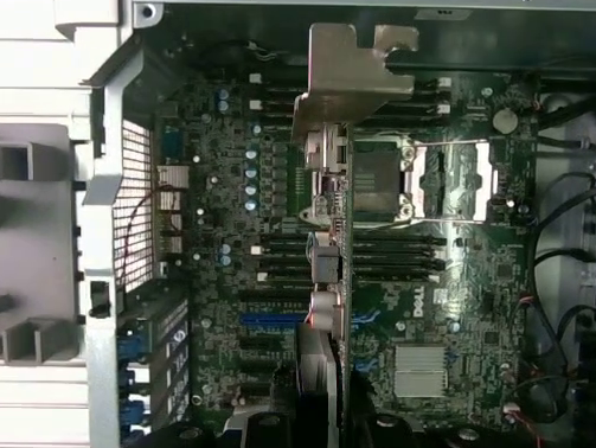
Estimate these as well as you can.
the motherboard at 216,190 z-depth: 38.7 centimetres
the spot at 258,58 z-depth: 36.3 centimetres
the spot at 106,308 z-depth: 24.1 centimetres
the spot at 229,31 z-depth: 28.6 centimetres
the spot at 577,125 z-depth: 40.2 centimetres
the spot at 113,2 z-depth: 23.1 centimetres
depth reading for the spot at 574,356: 38.0 centimetres
